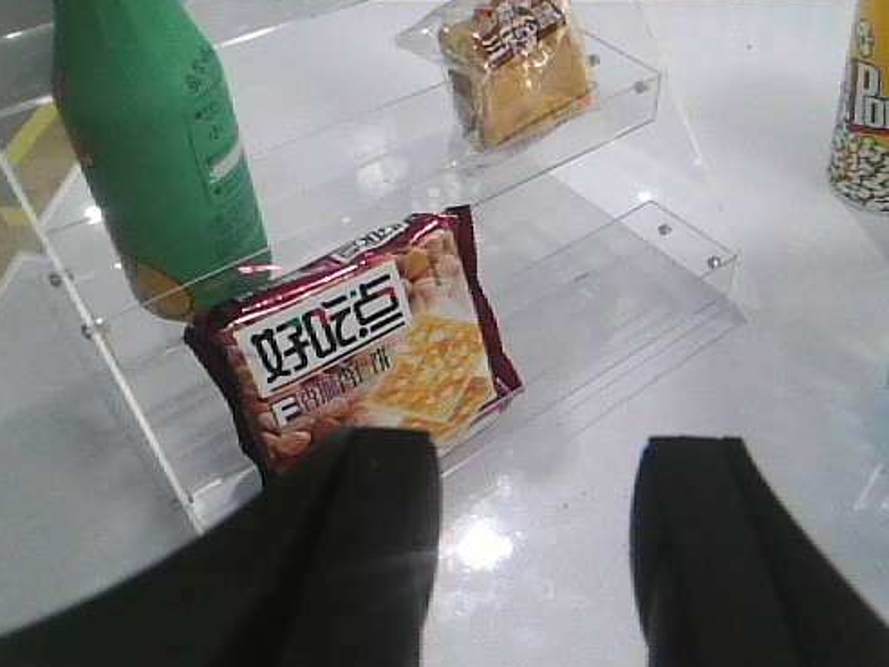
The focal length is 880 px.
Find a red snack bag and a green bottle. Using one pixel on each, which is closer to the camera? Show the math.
Red snack bag: at (374, 335), depth ≈ 41.7 cm
Green bottle: at (138, 78), depth ≈ 34.0 cm
Depths: 34.0 < 41.7
Closer to the camera: green bottle
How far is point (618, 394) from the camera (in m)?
0.516
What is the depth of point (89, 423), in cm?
49.9
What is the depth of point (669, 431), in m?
0.496
